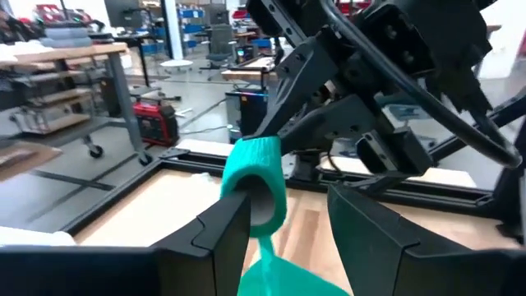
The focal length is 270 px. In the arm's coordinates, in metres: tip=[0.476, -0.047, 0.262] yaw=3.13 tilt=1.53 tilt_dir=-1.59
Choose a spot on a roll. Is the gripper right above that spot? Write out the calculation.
Roll: at (255, 182)
Where the gripper would land: below the picture
Error right in the picture ≈ -0.014 m
Error up in the picture ≈ 0.016 m
Picture right, in the arm's axes = (cos(yaw), sin(yaw)) = (cos(3.13), sin(3.13)) = (-1.000, 0.012)
Picture up, in the arm's axes = (-sin(yaw), cos(yaw)) = (-0.012, -1.000)
Move = error right * picture right + error up * picture up = -0.014 * (-1.000, 0.012) + 0.016 * (-0.012, -1.000) = (0.014, -0.016) m
New position = tip + move = (0.476, -0.047) + (0.014, -0.016) = (0.490, -0.063) m
Length of the move = sqrt(0.014^2 + (-0.016)^2) = 0.021 m
Lined up (within 0.02 m)? 0.021 >= 0.02, so no
